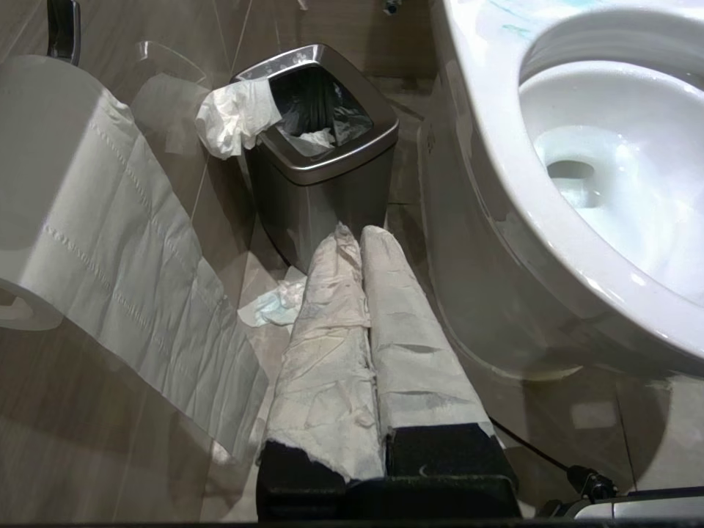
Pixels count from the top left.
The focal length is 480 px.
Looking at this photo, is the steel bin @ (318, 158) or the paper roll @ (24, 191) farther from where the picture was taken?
steel bin
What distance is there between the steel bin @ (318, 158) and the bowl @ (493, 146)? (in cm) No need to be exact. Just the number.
23
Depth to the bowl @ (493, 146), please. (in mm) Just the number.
450
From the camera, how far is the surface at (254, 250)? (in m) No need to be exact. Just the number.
0.89
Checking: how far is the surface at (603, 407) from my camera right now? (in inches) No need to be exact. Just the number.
29
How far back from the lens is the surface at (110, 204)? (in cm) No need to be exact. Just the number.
21
